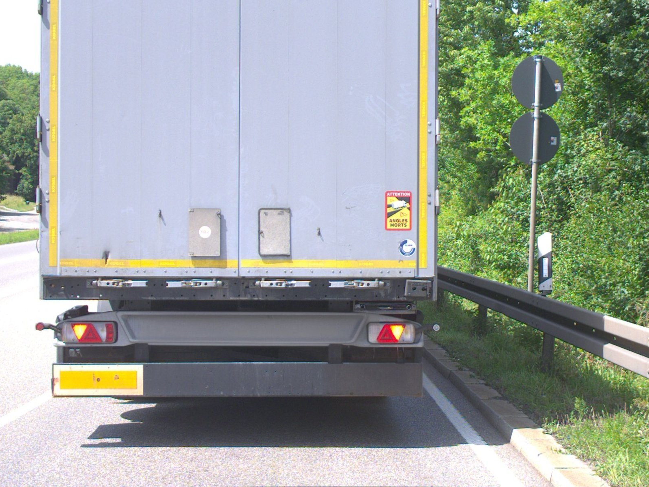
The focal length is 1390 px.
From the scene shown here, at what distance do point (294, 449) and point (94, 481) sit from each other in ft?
5.16

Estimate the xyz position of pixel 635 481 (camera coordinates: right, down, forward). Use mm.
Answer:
(1671, 1268, 7463)

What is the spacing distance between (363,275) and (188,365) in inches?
68.2

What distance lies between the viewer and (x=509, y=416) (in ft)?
33.2

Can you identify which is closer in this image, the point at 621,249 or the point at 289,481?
the point at 289,481

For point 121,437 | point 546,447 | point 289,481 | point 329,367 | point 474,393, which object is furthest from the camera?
point 474,393

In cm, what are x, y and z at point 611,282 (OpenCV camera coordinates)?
(342, 46, 1657)

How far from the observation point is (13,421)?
1025cm

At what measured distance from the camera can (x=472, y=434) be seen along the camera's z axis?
32.2ft

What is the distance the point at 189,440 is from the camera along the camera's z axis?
9.35m

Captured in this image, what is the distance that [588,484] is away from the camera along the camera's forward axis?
7579mm

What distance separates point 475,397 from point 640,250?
5700 mm

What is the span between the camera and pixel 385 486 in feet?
26.5

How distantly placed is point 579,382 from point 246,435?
3.63 m

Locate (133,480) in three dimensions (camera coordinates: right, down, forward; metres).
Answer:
(-1.12, 1.38, 8.14)

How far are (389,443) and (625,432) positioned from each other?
1630 millimetres

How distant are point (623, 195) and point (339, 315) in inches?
304

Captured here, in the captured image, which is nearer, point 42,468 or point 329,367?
point 42,468

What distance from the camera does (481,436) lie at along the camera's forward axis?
31.0ft

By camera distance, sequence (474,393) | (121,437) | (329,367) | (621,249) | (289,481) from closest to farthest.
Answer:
(289,481), (121,437), (329,367), (474,393), (621,249)

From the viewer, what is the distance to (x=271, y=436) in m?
9.60

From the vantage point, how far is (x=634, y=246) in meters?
18.8

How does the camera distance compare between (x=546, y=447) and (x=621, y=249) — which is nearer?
(x=546, y=447)
